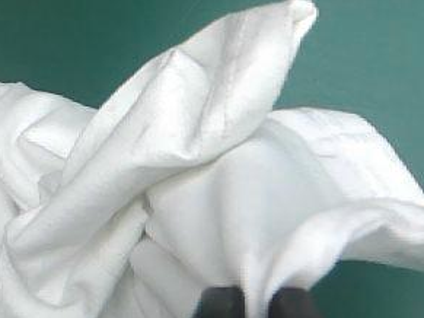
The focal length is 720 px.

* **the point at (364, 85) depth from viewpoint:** 13.6 in.
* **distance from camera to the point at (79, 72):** 14.5 in.
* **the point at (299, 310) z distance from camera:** 4.3 in.
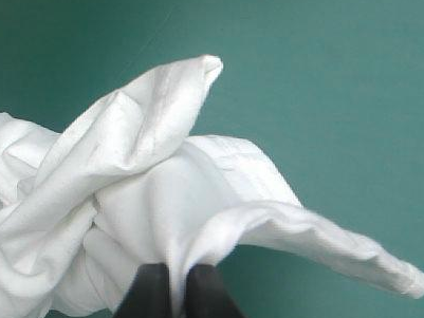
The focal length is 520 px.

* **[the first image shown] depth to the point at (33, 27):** 14.8 in.
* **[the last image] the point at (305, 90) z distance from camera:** 14.0 in.
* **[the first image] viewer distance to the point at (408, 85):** 13.4 in.
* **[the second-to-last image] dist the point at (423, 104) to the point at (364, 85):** 1.1 in.
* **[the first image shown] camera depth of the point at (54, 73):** 14.6 in.
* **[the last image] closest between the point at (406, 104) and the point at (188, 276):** The point at (188, 276).
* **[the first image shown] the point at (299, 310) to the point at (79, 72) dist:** 11.1 in.
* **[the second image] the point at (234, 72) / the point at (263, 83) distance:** 0.8 in.
